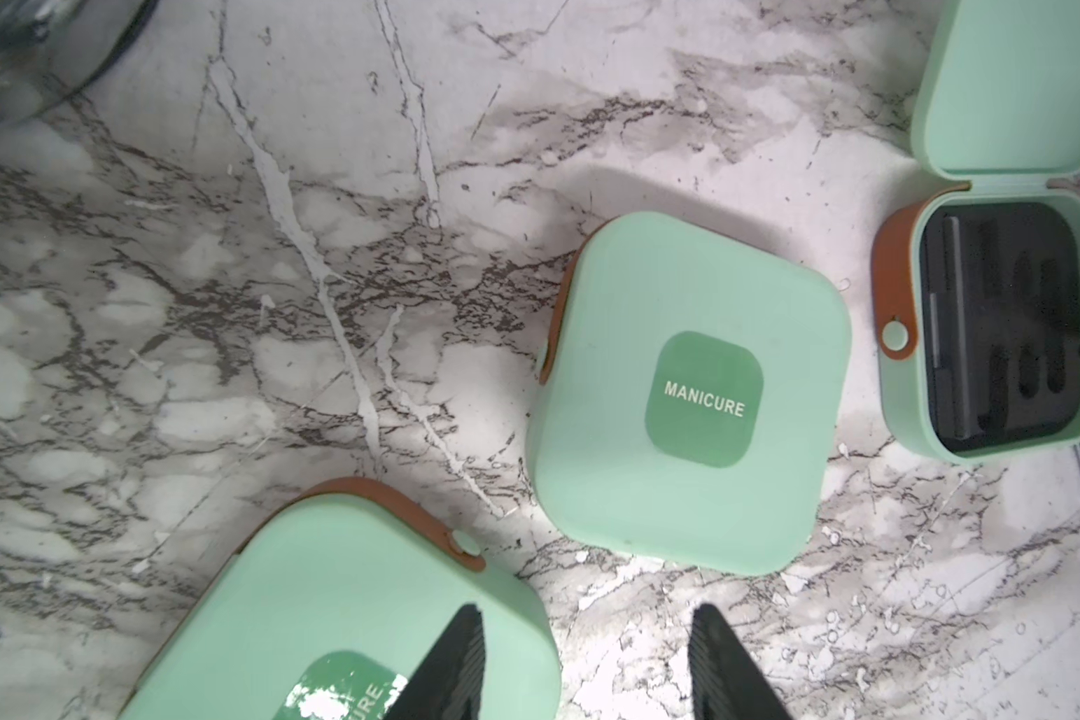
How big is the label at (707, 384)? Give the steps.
Actual span ≈ 3.9 cm
Endpoints: (689, 459), (719, 339)
Span in the image = √((719 - 689)² + (459 - 339)²) = 124 px
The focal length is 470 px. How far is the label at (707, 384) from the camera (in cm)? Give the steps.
Distance = focal length × actual span / span in the image = 470 × 3.9 / 124 = 14.8 cm
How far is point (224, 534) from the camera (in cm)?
15.0
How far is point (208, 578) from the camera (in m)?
0.149
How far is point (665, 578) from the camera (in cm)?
18.3
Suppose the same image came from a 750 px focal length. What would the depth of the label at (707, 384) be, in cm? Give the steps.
Distance = focal length × actual span / span in the image = 750 × 3.9 / 124 = 23.6 cm
